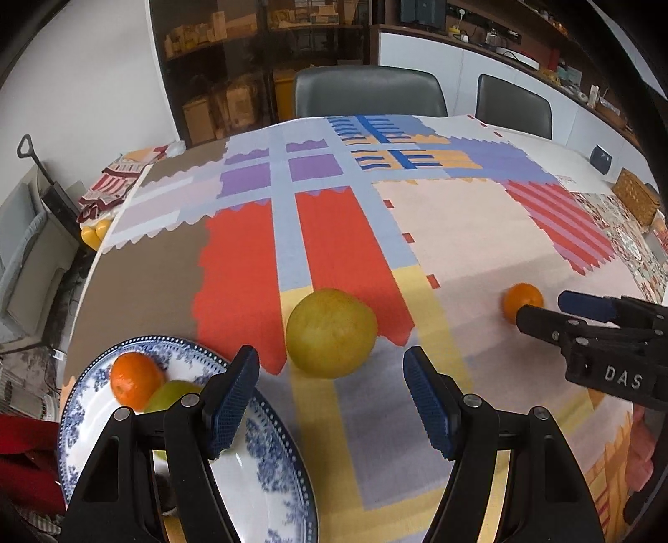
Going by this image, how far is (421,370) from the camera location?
3.73 inches

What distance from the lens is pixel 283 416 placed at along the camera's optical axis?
0.13 meters

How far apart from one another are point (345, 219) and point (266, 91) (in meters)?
0.95

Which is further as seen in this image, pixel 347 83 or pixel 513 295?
pixel 347 83

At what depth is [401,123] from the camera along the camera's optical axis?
403 millimetres

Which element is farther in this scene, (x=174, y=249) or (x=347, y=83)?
(x=347, y=83)

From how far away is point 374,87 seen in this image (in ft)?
1.40

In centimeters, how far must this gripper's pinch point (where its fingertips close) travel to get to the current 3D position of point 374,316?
2.9

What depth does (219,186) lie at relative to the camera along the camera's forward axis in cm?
28.3

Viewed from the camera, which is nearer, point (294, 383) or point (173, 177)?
point (294, 383)

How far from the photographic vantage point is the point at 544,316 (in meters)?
0.11

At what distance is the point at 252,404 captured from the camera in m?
0.13

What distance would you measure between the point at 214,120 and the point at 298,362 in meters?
1.20

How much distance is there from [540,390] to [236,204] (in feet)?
1.07

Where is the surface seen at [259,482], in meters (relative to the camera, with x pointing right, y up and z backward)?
(-0.038, -0.105, -0.103)

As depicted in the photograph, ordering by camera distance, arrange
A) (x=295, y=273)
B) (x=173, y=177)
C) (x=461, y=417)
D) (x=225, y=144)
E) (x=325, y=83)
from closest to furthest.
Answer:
1. (x=461, y=417)
2. (x=295, y=273)
3. (x=173, y=177)
4. (x=225, y=144)
5. (x=325, y=83)

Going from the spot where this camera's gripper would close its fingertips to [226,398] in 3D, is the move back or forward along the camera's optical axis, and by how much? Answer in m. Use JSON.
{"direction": "back", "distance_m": 0.052}

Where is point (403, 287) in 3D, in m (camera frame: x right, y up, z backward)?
(0.053, -0.002, -0.185)

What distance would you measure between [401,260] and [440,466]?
0.501ft

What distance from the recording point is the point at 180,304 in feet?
0.60

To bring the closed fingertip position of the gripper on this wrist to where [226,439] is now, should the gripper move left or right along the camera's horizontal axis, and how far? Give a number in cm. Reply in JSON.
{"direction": "left", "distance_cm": 3.6}

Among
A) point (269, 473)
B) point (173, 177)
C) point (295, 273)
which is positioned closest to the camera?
point (269, 473)

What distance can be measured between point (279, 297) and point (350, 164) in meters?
0.20

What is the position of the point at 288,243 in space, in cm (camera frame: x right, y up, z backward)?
(-3.6, 3.5, -21.5)

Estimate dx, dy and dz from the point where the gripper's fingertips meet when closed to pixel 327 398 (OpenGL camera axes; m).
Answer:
(-0.002, -0.032, -0.009)

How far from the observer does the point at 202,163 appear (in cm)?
33.3

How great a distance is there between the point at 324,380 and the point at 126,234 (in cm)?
30.1
